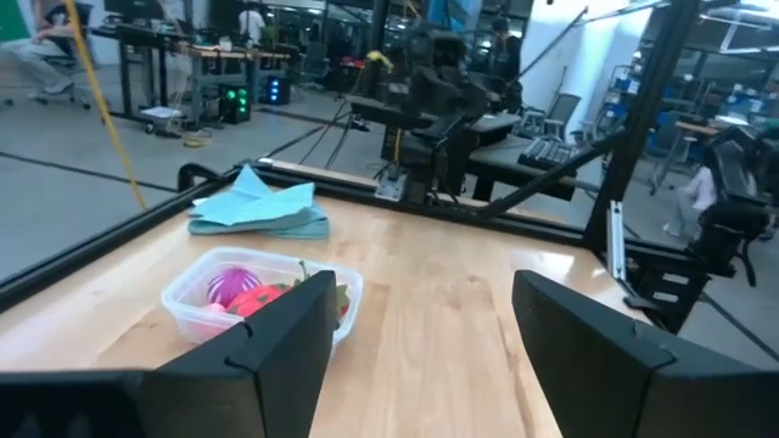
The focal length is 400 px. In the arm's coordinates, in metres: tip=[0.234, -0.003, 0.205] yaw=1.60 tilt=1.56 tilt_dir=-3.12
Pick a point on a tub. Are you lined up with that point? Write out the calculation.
Tub: pixel (195, 319)
Spot straight below the gripper: below the picture
Error right in the picture ≈ -0.156 m
Error up in the picture ≈ 0.194 m
Picture right, in the arm's axes = (cos(yaw), sin(yaw)) = (cos(1.60), sin(1.60)) = (-0.029, 1.000)
Picture up, in the arm's axes = (-sin(yaw), cos(yaw)) = (-1.000, -0.029)
Move = error right × picture right + error up × picture up = -0.156 × (-0.029, 1.000) + 0.194 × (-1.000, -0.029) = (-0.189, -0.162) m
Goal = tip + move = (0.234, -0.003) + (-0.189, -0.162) = (0.045, -0.165) m
Distance to move = √((-0.189)² + (-0.162)²) = 0.249 m
Lined up (within 0.02 m)? 0.249 ≥ 0.02, so no
